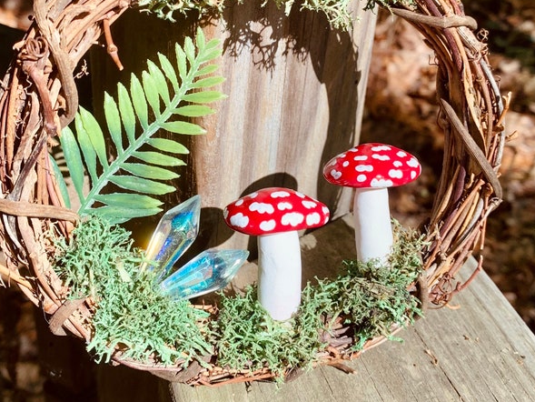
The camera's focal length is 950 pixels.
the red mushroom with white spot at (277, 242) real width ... 3.5 centimeters
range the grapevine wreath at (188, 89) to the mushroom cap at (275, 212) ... 5.4 centimeters
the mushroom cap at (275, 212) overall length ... 3.7 centimeters
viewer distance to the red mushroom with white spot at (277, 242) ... 34.5 centimeters
